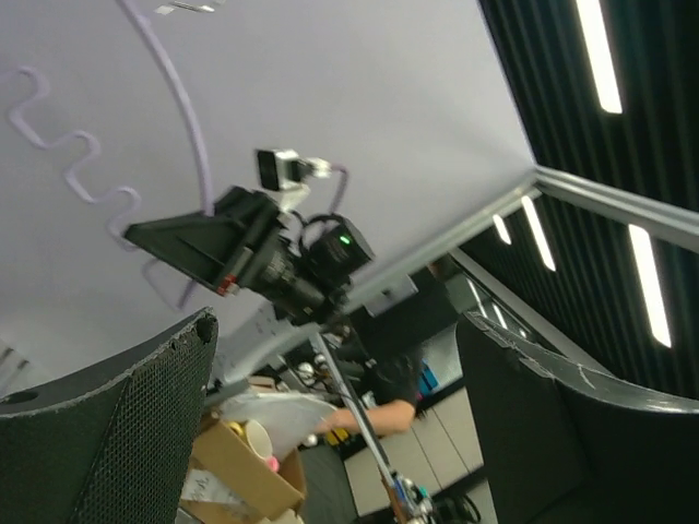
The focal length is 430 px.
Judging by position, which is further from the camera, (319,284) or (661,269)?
(661,269)

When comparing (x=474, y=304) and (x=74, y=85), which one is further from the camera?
(x=474, y=304)

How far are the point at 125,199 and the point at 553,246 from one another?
3374mm

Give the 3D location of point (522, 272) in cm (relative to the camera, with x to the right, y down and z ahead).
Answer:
(171.5, 7.8, 426.0)

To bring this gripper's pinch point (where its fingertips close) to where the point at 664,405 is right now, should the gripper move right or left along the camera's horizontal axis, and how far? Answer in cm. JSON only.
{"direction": "right", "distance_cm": 5.2}

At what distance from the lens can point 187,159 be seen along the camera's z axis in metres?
0.65

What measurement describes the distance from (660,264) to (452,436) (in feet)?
7.94

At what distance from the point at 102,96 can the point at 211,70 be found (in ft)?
0.51

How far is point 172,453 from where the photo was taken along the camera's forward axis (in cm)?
10.8

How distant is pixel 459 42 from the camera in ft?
2.16

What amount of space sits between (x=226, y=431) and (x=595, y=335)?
3.60 metres

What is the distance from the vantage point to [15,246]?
2.108 feet

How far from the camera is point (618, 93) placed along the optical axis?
1.94 metres

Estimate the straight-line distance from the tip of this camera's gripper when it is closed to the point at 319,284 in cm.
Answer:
32.8

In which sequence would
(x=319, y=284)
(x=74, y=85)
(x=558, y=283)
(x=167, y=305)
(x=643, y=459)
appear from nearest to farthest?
(x=643, y=459)
(x=319, y=284)
(x=74, y=85)
(x=167, y=305)
(x=558, y=283)

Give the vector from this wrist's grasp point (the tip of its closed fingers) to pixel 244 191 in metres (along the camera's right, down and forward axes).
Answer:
(-0.099, -0.089, 0.264)

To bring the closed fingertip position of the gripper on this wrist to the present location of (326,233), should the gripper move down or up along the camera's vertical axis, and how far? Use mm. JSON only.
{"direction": "up", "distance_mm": 52}

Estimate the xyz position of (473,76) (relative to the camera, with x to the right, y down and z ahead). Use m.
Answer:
(0.196, -0.300, 0.681)

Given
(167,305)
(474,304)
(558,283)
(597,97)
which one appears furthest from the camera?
(474,304)

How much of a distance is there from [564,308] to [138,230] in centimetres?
409.1

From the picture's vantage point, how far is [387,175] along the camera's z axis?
0.71 m

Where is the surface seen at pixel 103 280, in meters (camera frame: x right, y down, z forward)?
(-0.403, 0.025, 0.693)

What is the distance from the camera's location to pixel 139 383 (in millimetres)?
90

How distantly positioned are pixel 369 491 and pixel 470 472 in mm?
974

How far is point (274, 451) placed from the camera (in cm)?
92.1

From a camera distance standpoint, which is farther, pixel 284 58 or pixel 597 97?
pixel 597 97

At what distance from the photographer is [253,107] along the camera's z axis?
2.073 ft
